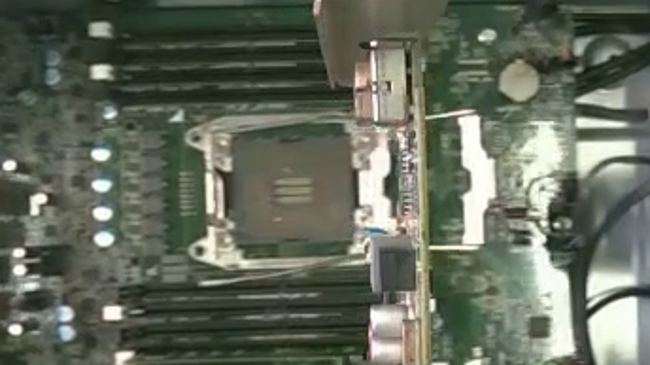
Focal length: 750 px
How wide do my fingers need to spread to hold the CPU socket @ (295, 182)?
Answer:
It's about 8.8 cm across.
